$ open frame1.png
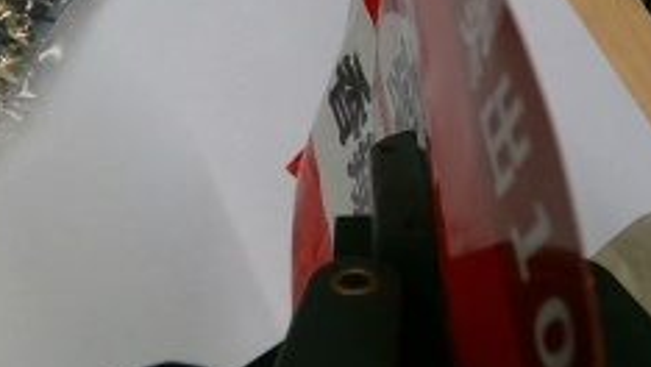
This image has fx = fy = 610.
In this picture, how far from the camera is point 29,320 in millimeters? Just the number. 325
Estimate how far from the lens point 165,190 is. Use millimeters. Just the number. 352
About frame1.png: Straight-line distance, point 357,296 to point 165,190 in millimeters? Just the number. 296
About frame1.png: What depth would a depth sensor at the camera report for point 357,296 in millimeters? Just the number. 71
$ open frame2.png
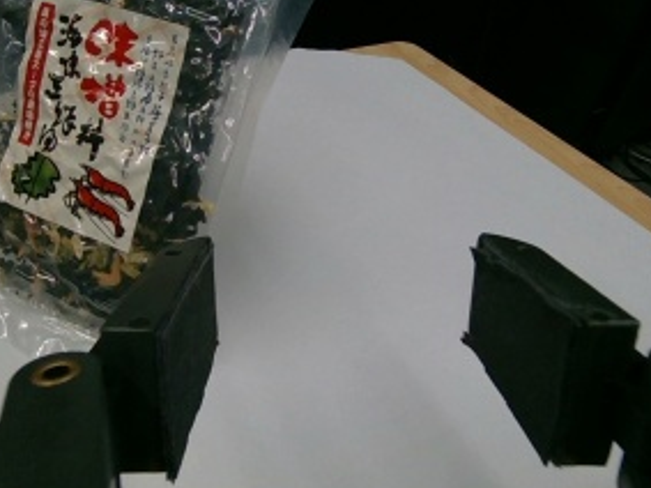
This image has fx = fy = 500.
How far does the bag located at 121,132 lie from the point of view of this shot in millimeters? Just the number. 250
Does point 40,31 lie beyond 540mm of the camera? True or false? False.
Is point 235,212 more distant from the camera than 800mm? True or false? False.
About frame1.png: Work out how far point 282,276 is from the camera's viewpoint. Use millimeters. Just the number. 343
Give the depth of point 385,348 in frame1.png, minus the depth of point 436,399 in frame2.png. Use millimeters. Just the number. -220
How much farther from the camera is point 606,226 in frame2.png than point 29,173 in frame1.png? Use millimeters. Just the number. 61
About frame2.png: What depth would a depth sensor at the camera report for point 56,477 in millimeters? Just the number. 47
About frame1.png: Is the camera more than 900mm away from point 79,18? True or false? False.
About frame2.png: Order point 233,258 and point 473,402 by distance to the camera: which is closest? point 473,402
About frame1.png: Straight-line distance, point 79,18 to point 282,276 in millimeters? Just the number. 200
